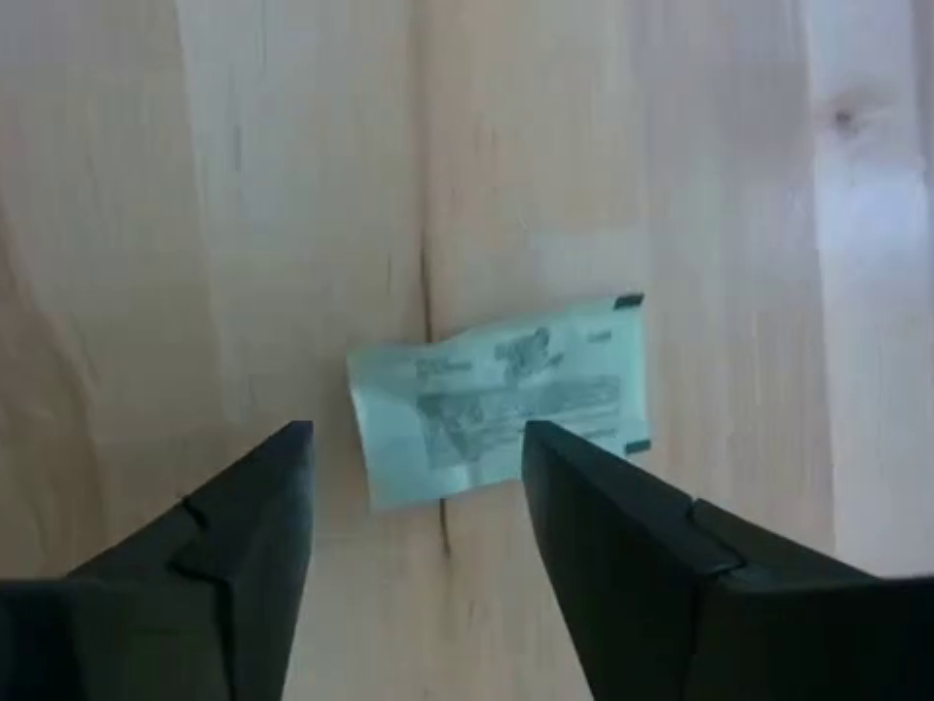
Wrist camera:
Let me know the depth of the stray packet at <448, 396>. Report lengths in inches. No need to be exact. Approximately 5 inches
